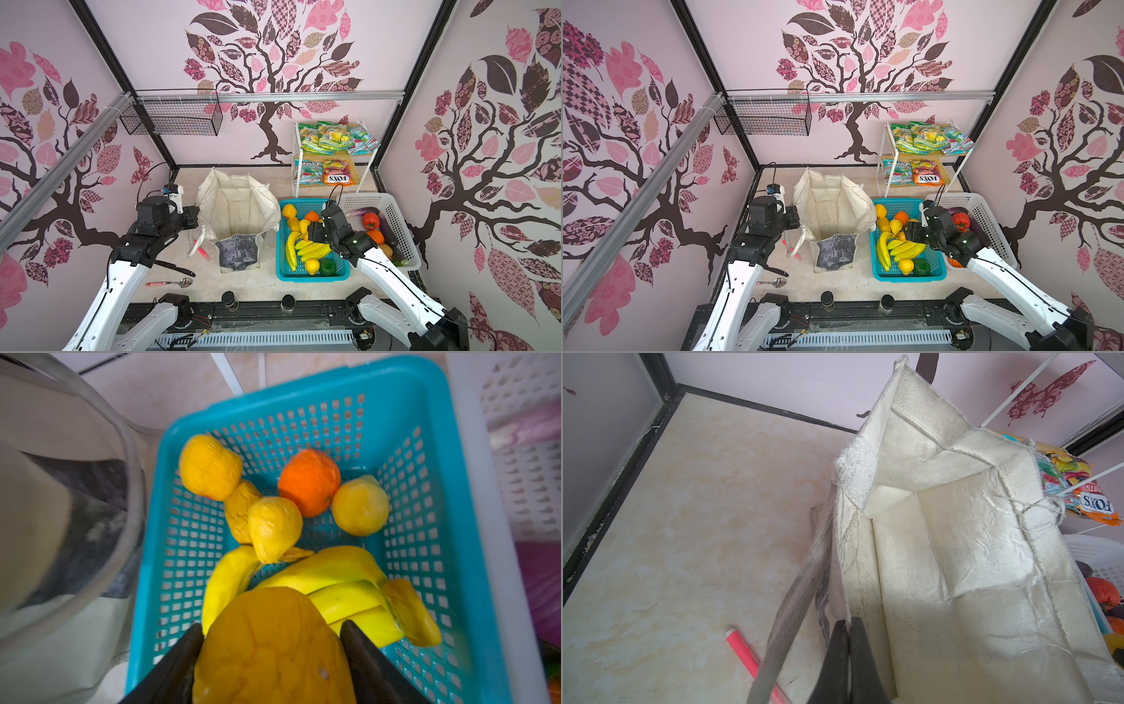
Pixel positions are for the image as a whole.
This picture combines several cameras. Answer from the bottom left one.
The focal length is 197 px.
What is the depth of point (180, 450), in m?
0.228
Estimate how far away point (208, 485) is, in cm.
20.3
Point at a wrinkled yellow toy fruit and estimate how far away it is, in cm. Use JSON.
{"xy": [273, 651], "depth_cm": 7.2}
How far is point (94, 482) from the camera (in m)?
0.217
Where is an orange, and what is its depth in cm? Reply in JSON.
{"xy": [308, 482], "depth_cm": 19.6}
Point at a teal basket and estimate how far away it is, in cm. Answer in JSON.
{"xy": [455, 505], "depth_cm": 12.1}
